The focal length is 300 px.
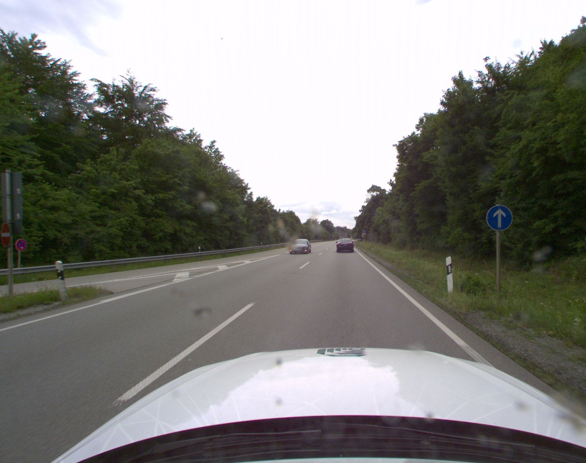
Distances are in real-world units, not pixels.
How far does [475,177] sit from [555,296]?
6877mm

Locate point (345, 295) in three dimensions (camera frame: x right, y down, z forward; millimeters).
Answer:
(1412, 1653, 7637)

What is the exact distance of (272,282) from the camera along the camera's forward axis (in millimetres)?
10535

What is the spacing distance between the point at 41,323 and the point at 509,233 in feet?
42.8

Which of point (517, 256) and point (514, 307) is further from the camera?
point (517, 256)

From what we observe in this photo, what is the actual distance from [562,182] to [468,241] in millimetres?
4595

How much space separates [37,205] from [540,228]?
28304 mm

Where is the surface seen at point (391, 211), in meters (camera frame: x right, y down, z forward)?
(15.49, -3.05, 44.14)

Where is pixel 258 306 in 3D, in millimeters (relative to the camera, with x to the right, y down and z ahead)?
(-717, 1658, 6816)

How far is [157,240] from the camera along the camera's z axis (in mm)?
27705

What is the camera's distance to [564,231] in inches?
308

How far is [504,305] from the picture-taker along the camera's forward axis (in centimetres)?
534

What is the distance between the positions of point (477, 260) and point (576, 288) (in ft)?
23.9

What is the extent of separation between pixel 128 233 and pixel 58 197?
4.81 metres

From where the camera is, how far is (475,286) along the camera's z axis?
264 inches

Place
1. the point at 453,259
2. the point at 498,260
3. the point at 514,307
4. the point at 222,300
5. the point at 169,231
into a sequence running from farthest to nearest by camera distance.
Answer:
the point at 169,231
the point at 453,259
the point at 498,260
the point at 222,300
the point at 514,307

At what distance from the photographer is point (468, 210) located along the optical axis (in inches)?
483

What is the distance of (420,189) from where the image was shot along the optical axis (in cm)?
1940

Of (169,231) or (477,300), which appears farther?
(169,231)

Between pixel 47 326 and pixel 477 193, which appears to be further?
pixel 477 193

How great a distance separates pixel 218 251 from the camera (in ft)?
120

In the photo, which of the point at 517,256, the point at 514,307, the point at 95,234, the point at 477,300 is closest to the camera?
the point at 514,307

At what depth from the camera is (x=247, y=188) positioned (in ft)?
140
